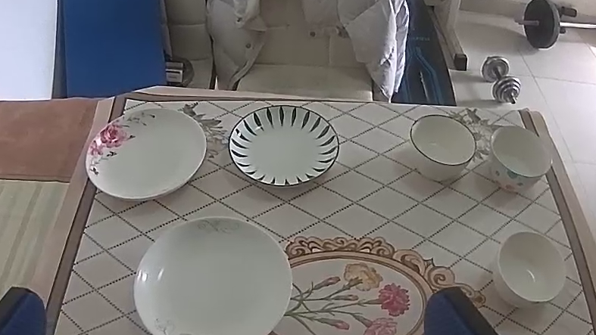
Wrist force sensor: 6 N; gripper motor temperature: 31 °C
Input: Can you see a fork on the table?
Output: No, there is no fork on the table.
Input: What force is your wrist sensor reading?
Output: My wrist force sensor is reading 6 N.
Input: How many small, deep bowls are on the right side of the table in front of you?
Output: Three bowls.
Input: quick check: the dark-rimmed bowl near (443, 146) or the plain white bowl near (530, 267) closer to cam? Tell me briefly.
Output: Looks like the plain white bowl.
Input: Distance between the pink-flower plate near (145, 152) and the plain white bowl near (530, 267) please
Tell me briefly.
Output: That's roughly 66.5cm.
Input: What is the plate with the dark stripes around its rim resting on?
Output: It is resting on the table's patterned covering.
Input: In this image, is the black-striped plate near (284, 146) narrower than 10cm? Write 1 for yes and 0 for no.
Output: 0
